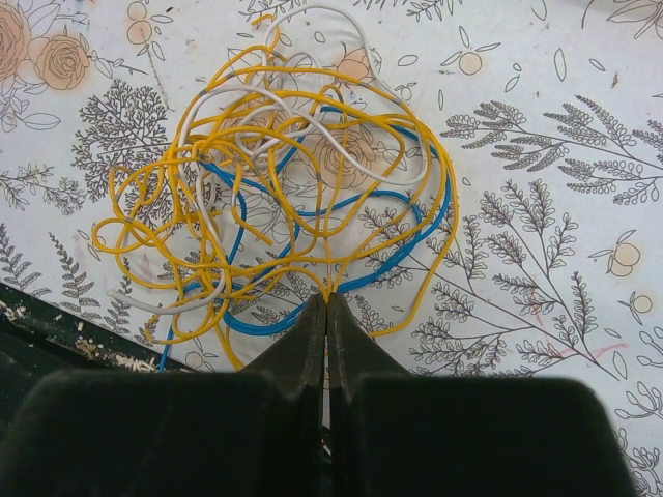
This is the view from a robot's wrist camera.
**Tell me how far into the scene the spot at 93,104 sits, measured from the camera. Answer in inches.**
7.6

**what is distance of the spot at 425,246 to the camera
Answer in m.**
0.172

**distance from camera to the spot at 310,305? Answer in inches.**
5.1

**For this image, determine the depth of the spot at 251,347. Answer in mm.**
185

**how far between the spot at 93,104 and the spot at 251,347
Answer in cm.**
13.9

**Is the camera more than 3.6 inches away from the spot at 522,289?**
yes

